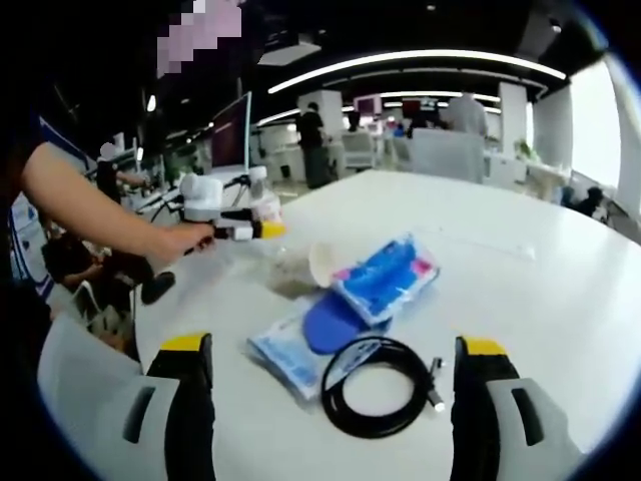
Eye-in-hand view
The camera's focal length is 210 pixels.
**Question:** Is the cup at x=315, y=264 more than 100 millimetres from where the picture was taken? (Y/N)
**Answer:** Y

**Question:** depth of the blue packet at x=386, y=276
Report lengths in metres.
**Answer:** Depth: 0.268 metres.

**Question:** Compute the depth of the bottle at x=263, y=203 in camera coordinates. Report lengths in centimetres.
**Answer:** 36.3 centimetres, roughly.

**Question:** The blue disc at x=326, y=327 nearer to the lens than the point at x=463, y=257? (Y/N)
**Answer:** Y

